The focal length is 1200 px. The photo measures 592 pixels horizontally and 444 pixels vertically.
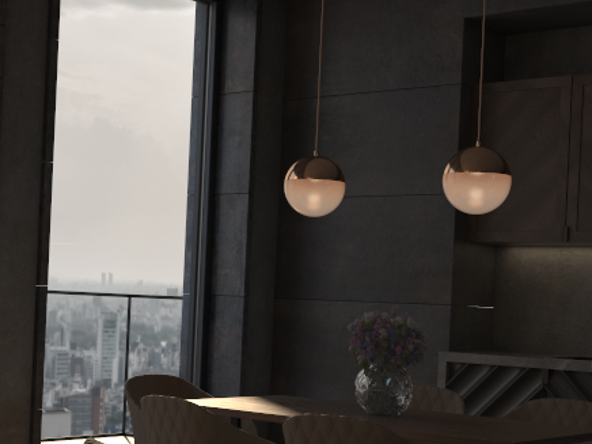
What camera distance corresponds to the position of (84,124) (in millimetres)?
6364

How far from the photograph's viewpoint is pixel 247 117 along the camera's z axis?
7.06 meters

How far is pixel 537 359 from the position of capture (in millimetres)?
6114

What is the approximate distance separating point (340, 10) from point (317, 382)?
7.15 feet

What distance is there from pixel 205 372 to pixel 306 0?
2.30 m

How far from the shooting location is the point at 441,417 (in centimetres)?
449

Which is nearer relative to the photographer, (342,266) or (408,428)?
(408,428)

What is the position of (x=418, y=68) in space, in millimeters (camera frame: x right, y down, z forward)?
(673, -844, 6802)

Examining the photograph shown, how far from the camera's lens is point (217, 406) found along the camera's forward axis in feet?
14.6

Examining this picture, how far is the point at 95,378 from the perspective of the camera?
21.0 feet

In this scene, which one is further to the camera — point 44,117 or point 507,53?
point 507,53

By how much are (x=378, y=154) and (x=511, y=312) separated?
1170mm

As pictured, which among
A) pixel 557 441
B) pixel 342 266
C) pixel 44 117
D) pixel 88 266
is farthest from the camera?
pixel 342 266

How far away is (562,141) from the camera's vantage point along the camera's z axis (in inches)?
252

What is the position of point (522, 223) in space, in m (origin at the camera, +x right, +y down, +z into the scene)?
(1.19, 0.01, 6.51)

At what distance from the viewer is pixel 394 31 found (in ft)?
22.7

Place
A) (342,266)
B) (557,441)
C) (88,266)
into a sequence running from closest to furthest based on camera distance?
(557,441)
(88,266)
(342,266)

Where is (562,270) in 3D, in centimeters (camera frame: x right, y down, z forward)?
(145, 27, 672)

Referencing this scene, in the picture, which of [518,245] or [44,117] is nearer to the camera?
[44,117]

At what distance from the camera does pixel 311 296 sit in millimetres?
7095

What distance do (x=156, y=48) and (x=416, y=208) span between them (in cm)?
171

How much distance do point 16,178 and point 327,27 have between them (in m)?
2.36

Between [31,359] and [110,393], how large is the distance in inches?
35.1
